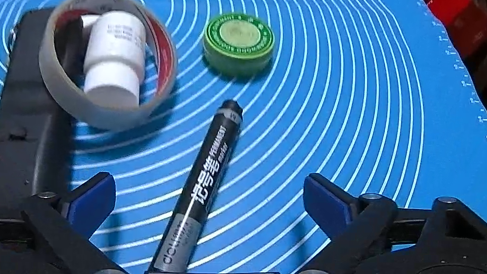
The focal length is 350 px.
If this photo were mirrored left-to-right, would the white bottle @ (114, 60) then appear to the left of the black remote-like bar? yes
If each half of the frame held a separate inventory, which half's inventory, left or right, would contain the white bottle @ (114, 60)? left
If the black remote-like bar were pushed sideways toward the image's middle, would it go left or right? right
